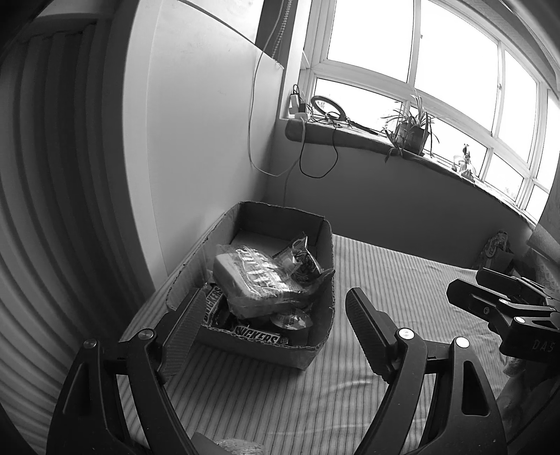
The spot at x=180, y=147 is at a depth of 26.1 centimetres.
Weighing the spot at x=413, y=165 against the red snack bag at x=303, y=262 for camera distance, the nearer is the red snack bag at x=303, y=262.
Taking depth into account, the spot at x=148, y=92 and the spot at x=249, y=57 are 30.2 centimetres apart.
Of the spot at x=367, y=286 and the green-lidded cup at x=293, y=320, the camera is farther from the spot at x=367, y=286.
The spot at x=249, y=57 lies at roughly 34.7 centimetres from the camera.
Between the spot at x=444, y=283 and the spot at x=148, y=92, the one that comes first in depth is the spot at x=148, y=92.
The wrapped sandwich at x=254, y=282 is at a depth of 23.1 centimetres.
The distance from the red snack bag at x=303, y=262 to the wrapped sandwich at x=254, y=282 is 7.2 centimetres.
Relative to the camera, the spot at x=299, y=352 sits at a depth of 17.4 centimetres.
